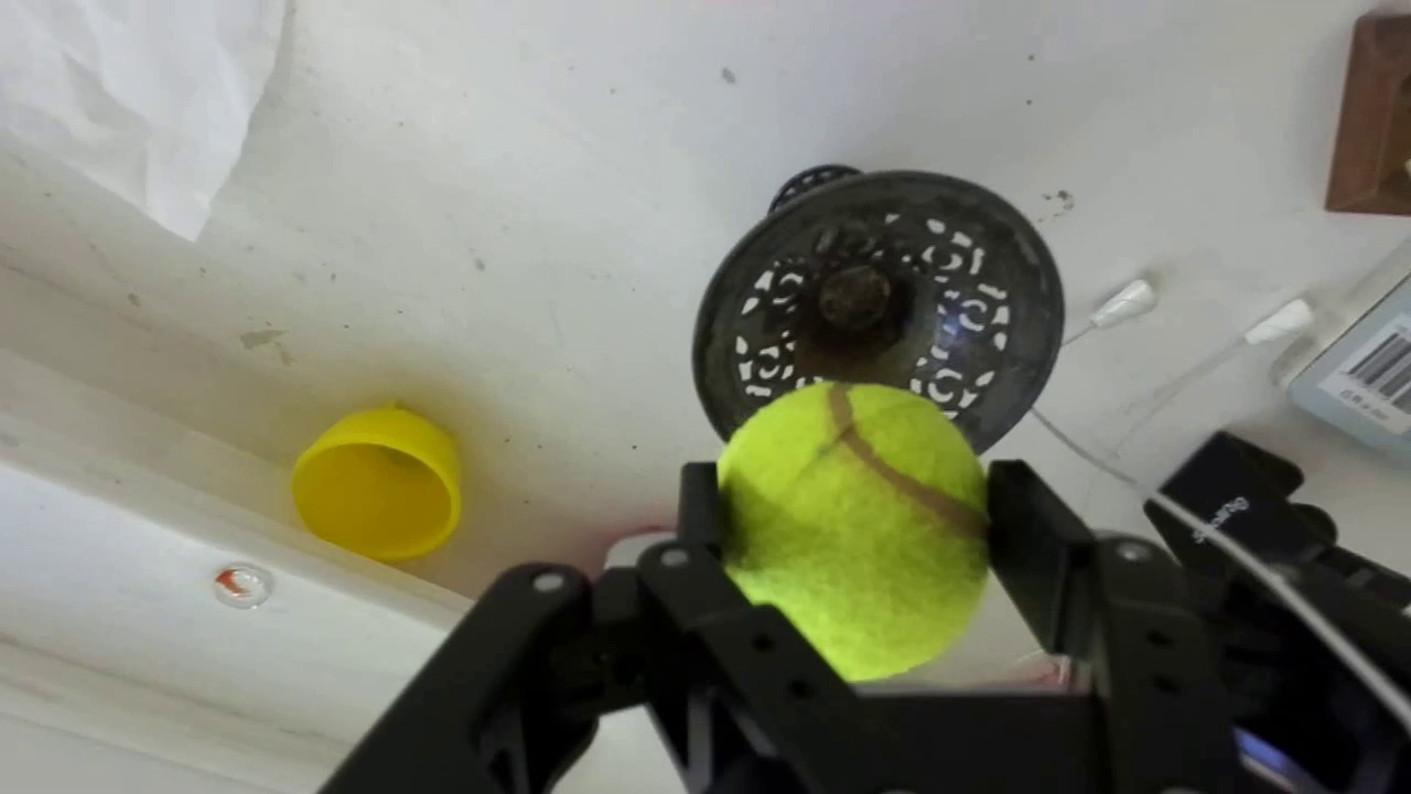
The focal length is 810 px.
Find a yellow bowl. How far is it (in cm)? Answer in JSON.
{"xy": [379, 485], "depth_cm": 31.6}
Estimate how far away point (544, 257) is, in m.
0.280
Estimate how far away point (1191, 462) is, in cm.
33.5
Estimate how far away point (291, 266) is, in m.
0.278
